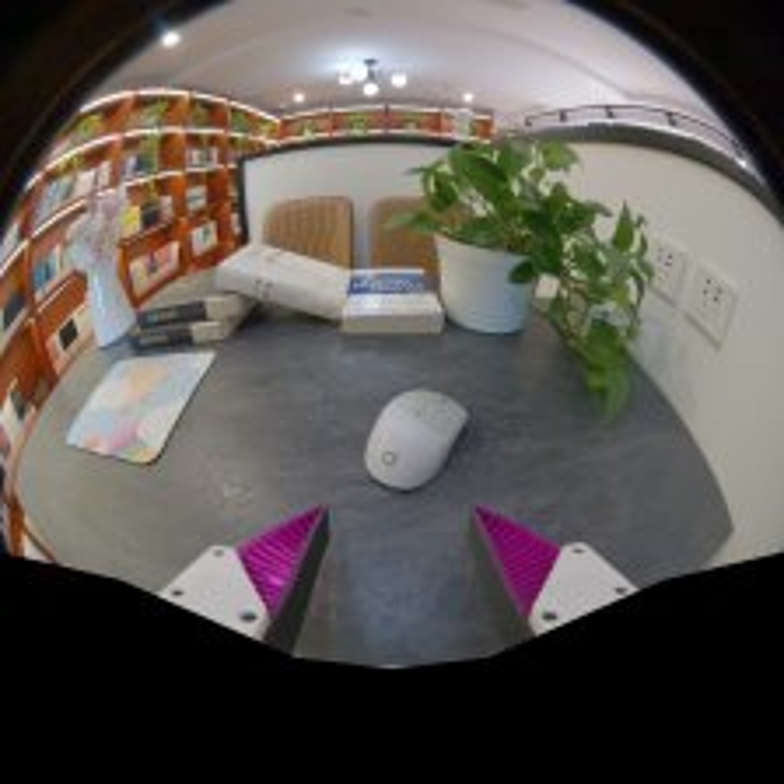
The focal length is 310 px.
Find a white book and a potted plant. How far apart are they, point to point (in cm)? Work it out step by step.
White book: pixel (379, 299), depth ≈ 44.5 cm
Potted plant: pixel (498, 218), depth ≈ 28.2 cm
Offset in the image plane ≈ 14.5 cm
Depth offset = 44.5 − 28.2 = 16.3 cm
Straight-line distance = √(offset in the image plane² + depth offset²) = √(14.5² + 16.3²) = 21.8 cm
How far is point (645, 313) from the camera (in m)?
0.363
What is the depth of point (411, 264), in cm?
100.6
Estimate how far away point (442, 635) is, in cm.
14.3
